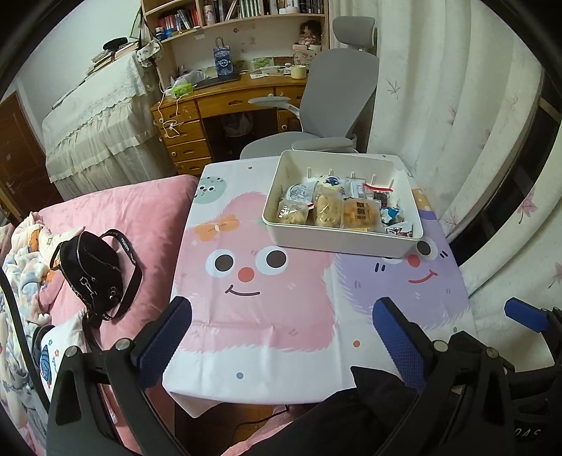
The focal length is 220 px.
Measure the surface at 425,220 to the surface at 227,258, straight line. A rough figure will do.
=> 51 cm
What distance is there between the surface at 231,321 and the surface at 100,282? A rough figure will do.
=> 48 cm
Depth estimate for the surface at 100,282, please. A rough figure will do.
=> 49 cm
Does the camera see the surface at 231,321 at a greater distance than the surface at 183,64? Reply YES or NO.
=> NO
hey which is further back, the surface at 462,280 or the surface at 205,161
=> The surface at 205,161
